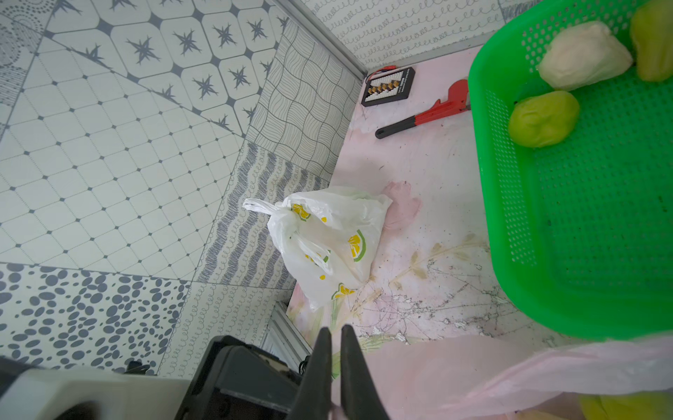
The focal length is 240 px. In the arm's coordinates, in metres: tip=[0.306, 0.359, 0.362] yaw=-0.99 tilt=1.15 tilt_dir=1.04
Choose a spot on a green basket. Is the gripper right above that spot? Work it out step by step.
Green basket: pixel (578, 198)
Where the gripper would land: (521, 342)
Gap right in the image ≈ 0.110 m
Gap up in the image ≈ 0.151 m
Image right, in the arm's axes = (cos(yaw), sin(yaw)) = (cos(-0.99), sin(-0.99)) = (0.549, -0.836)
Image up, in the arm's axes = (-sin(yaw), cos(yaw)) = (0.836, 0.549)
Move = gap right · image right + gap up · image up = 0.110 · (0.549, -0.836) + 0.151 · (0.836, 0.549) = (0.187, -0.009) m
New position = tip + move = (0.306, 0.359) + (0.187, -0.009) = (0.493, 0.350) m
Length of the move = √(0.187² + (-0.009)²) = 0.187 m
Lined up (within 0.02 m)? 0.187 ≥ 0.02, so no
